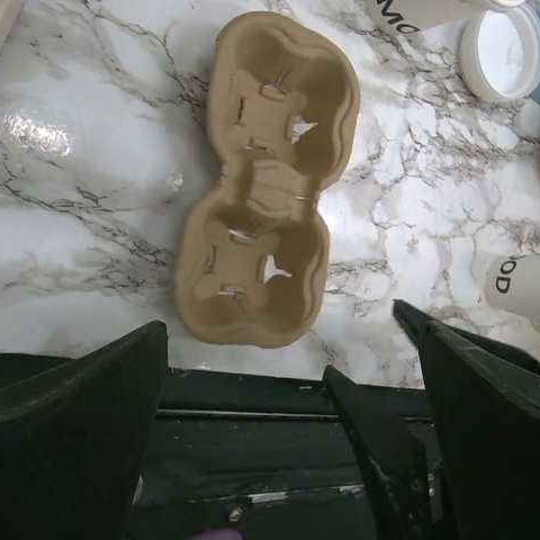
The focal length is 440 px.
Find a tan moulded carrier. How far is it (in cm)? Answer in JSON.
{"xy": [282, 107], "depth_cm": 33.4}
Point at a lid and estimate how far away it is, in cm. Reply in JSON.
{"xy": [503, 55], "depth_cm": 43.1}
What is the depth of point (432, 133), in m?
0.429
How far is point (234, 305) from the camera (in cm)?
32.5
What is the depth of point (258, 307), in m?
0.331
